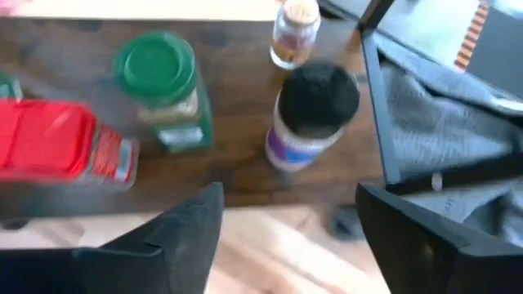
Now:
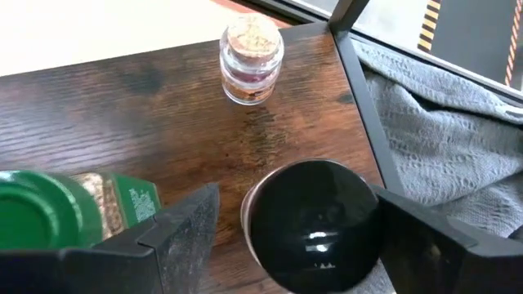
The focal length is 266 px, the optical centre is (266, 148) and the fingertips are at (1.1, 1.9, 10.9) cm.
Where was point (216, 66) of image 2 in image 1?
[269, 37]
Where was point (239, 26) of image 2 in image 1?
out of view
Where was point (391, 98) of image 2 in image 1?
[401, 83]
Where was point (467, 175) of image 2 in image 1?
[456, 148]
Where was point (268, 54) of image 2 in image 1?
[309, 22]
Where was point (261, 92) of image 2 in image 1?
[298, 55]
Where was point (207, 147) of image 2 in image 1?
[251, 91]
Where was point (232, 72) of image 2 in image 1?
[281, 33]
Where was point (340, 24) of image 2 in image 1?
[367, 24]
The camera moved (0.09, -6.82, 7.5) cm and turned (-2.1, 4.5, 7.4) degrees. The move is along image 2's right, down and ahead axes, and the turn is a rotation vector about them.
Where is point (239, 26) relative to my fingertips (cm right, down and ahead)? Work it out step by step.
Same point in image 1: out of view, so can't triangulate
Depth ≈ 15.4 cm
Right of the camera = (x − centre x) × depth ÷ focal length = (239 − 266) × 15.4 ÷ 266 = -1.6 cm
Down from the camera = (y − centre y) × depth ÷ focal length = (26 − 148) × 15.4 ÷ 266 = -7.1 cm
Offset = (right, down, depth) − fingertips = (-1.6, -7.1, 15.4) − (1.1, 1.9, 10.9) = (-2.7, -9.0, 4.5) cm
Between the fingers? no
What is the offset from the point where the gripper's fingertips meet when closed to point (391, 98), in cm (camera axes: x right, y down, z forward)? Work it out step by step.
Same point in image 1: (401, 83)
Lens distortion: small
Corrected for the turn = (401, 83) rotated by (2.1, -4.5, -7.4) degrees = (367, 60)
Disparity in y = 60 − 98 = -38 px
Pixels from centre = 60 − 148 = -88 px
Depth = (focal length × move down − pixels from centre × move ahead) ÷ disparity = (266 × (-6.82) − (-88) × 7.5) ÷ (-38) = (-1814.12 − (-660)) ÷ (-38) = -1154.12 ÷ (-38) = 30.4 cm
Right of the camera = (x − centre x) × depth ÷ focal length = (391 − 266) × 30.4 ÷ 266 = 14.3 cm
Down from the camera = (y − centre y) × depth ÷ focal length = (98 − 148) × 30.4 ÷ 266 = -5.7 cm
Offset = (right, down, depth) − fingertips = (14.3, -5.7, 30.4) − (1.1, 1.9, 10.9) = (13.2, -7.6, 19.5) cm
Between the fingers? no
